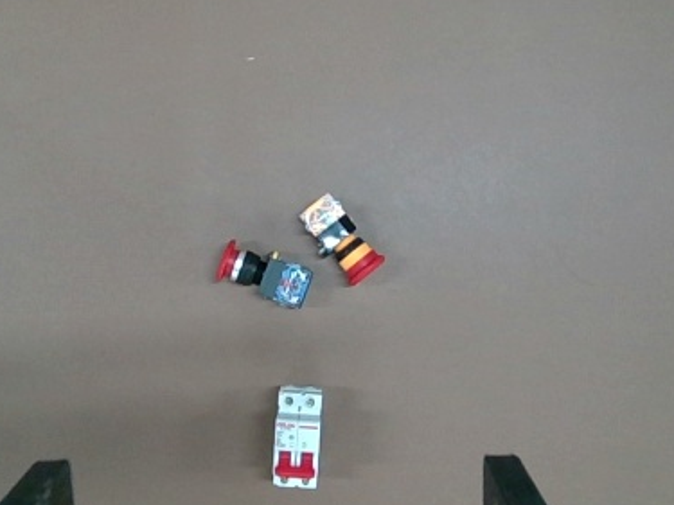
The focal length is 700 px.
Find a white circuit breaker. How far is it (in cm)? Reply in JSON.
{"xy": [302, 403], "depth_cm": 56.6}
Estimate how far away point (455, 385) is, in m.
0.607
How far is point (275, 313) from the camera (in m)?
0.611
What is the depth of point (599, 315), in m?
0.609
